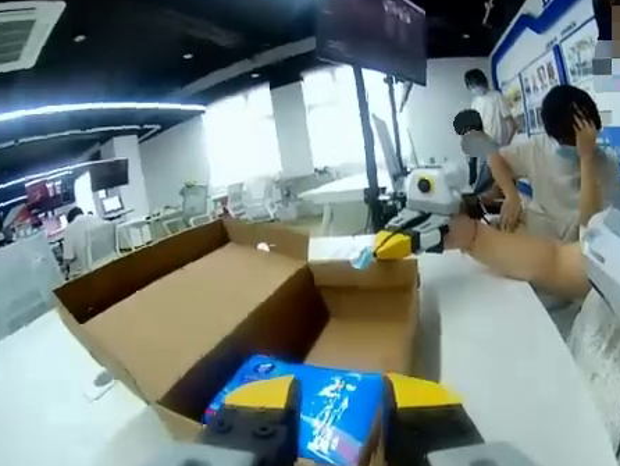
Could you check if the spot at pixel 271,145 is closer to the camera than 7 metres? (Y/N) Y
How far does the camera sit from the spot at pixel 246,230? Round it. Around 0.4 metres
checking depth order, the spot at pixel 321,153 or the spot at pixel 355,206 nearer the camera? The spot at pixel 355,206
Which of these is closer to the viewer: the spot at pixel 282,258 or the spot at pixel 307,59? The spot at pixel 282,258
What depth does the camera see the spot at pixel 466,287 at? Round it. Around 0.4 metres
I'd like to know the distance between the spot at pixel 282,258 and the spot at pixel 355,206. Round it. Around 2.1 metres
